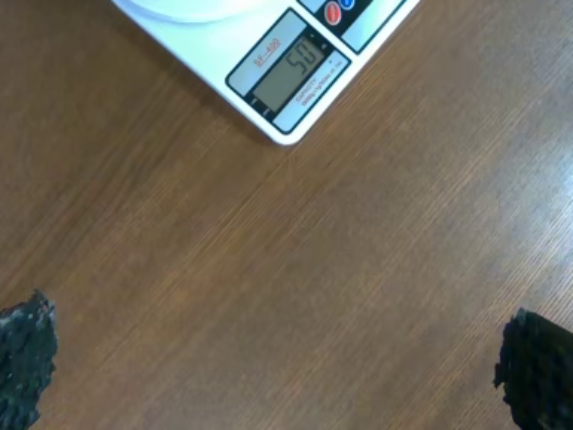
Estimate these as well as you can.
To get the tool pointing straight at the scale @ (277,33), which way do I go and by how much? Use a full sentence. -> The lateral and vertical move bringing the gripper in line with the scale is 0.5 cm left and 0.9 cm up.
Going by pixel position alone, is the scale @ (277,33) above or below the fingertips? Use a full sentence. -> In the picture, the scale @ (277,33) is above the fingertips.
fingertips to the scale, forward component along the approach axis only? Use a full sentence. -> The forward offset of the scale from the gripper's fingertips along the gripper's axis is 25.4 cm.
